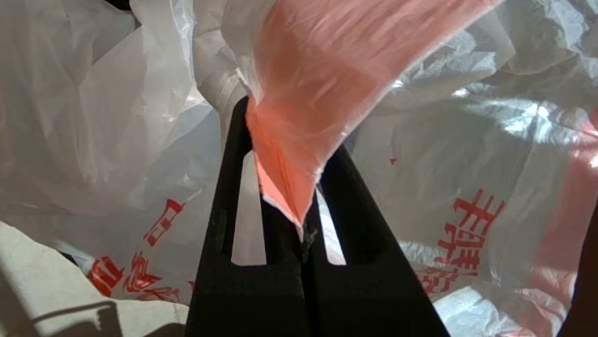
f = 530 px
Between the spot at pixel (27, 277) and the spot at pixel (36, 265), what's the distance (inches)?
It's about 0.5 in.
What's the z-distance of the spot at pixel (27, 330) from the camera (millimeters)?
530 mm or so.
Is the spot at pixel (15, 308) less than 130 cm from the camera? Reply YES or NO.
YES
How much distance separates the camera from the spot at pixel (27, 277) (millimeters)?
Roughly 522 mm.
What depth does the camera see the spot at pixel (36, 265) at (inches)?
20.8 in, roughly.
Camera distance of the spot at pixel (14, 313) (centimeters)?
Its depth is about 51.8 cm.
